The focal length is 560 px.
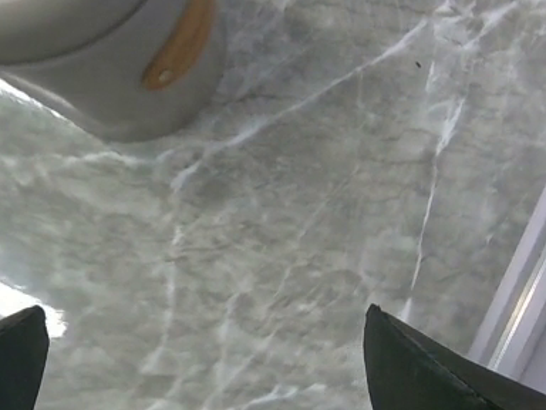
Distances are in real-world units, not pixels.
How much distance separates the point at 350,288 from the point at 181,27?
0.165 meters

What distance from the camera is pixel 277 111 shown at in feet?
1.024

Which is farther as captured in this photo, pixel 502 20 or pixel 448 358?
pixel 502 20

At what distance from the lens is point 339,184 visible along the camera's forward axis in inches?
12.19

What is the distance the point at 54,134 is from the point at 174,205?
80 mm

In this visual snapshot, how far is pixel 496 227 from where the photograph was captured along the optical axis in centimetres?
30.8

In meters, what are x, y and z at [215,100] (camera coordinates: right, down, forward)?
(-0.032, -0.057, 0.313)

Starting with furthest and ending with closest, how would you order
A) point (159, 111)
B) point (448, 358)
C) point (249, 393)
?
point (249, 393) > point (159, 111) > point (448, 358)

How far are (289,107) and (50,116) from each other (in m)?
0.135

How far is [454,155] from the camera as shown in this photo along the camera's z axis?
310 mm

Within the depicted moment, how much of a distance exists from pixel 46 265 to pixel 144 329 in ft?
0.221

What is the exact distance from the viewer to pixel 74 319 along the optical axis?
305 millimetres

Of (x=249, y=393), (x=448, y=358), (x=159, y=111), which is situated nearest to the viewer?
(x=448, y=358)

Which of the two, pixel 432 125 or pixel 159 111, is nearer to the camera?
pixel 159 111

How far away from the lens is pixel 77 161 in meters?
0.311

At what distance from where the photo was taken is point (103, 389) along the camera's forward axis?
0.303 meters

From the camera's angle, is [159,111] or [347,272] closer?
[159,111]

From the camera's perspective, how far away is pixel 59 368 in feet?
0.996

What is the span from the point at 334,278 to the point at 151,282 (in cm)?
10.1

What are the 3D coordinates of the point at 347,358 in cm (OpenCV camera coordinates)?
(4.0, 8.3, 30.3)

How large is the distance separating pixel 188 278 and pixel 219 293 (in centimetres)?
1.9

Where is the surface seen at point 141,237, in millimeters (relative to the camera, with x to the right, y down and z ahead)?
(-74, 18, 308)

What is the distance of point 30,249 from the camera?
30.8 cm
